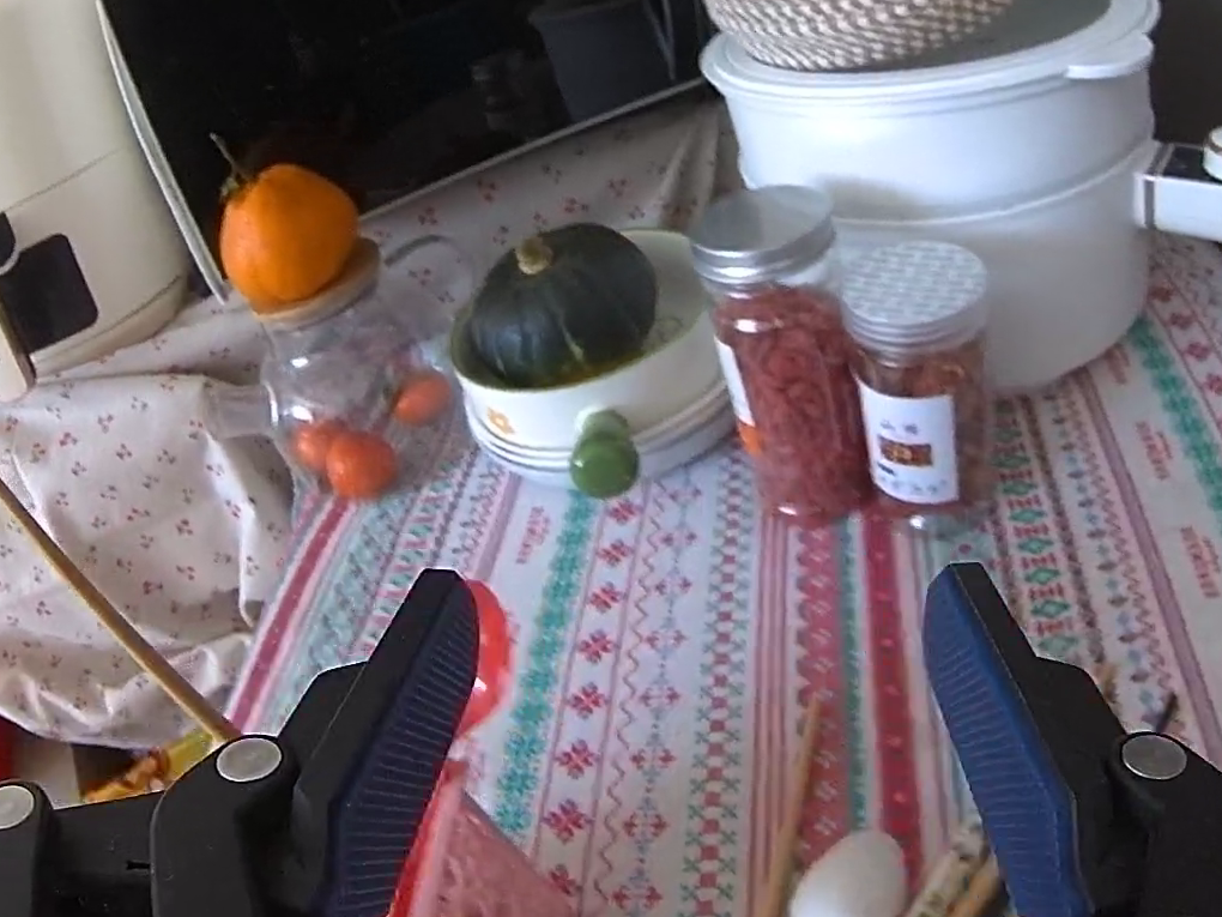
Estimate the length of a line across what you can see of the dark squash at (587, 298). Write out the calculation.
True size ~ 10.4 cm
Edge pixels: (465, 339), (654, 276)
Apparent size = sqrt((654 - 465)**2 + (339 - 276)**2) = 199 px
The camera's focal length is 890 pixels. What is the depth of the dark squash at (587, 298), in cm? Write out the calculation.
Depth = focal length * true size / apparent size = 890 * 10.4 / 199 = 46.5 cm
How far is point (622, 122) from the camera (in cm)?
63.2
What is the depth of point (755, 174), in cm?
43.5
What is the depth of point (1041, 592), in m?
0.338
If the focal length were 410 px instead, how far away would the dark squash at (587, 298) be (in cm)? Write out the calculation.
Depth = focal length * true size / apparent size = 410 * 10.4 / 199 = 21.4 cm
